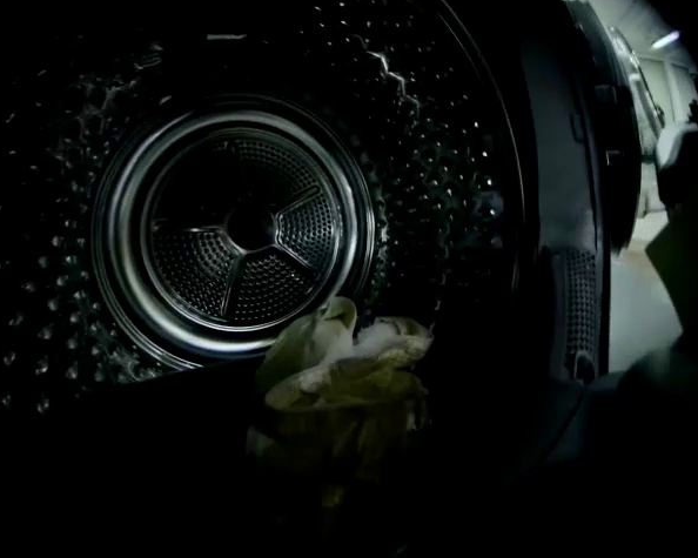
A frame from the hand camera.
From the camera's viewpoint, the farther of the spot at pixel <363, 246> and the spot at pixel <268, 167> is the spot at pixel <363, 246>.
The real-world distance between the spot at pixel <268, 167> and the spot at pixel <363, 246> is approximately 28.5 cm.
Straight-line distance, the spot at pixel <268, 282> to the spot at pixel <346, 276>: 18.3 cm.
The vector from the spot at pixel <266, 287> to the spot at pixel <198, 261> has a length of 14.2 cm.
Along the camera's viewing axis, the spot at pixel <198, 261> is 26.8 cm out.
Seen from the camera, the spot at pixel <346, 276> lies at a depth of 43.9 cm.
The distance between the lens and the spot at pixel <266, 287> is 35.1 cm.
